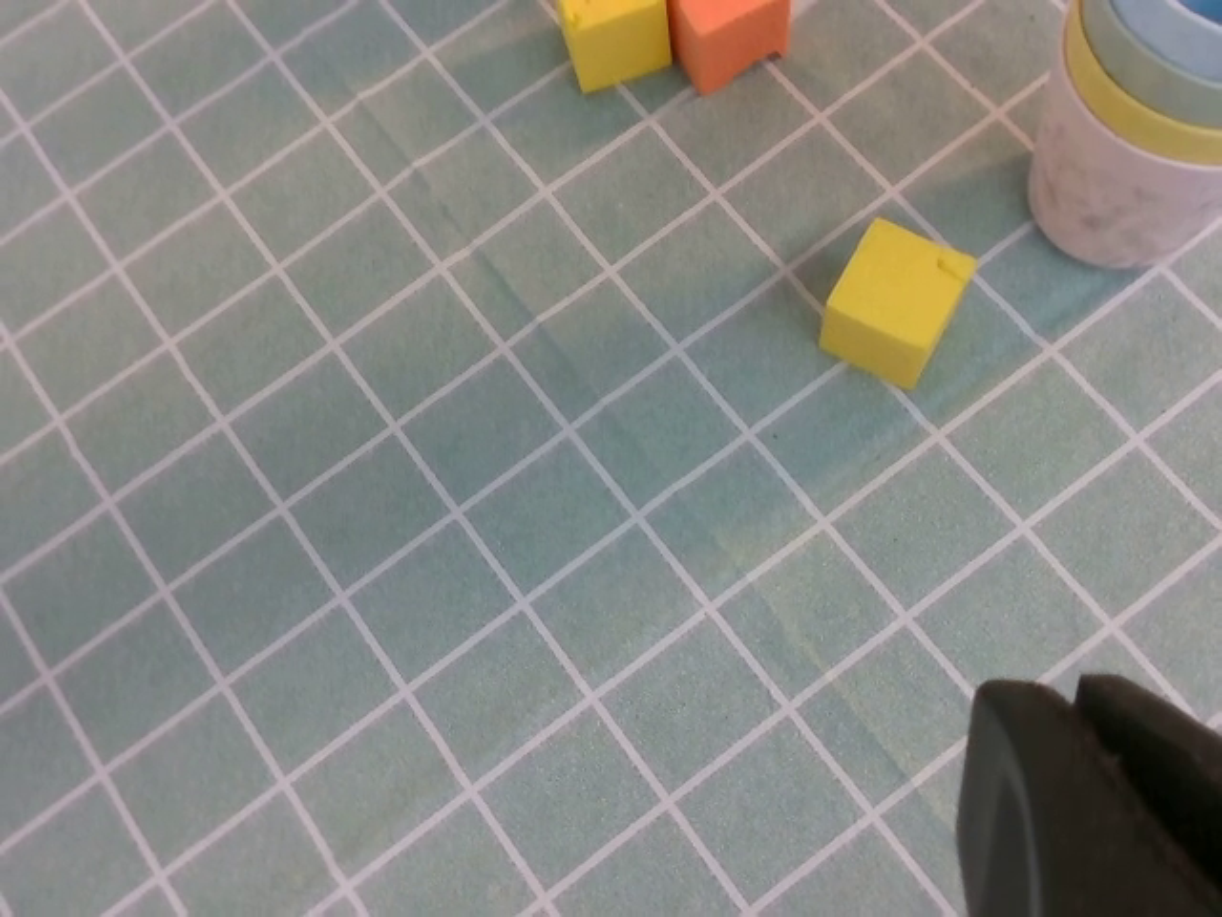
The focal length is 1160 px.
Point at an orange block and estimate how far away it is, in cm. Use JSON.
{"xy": [718, 37], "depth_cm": 40.0}
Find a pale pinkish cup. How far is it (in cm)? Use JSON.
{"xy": [1117, 205], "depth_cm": 34.3}
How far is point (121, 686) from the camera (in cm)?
38.7
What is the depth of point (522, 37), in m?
0.445
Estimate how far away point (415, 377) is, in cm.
40.9
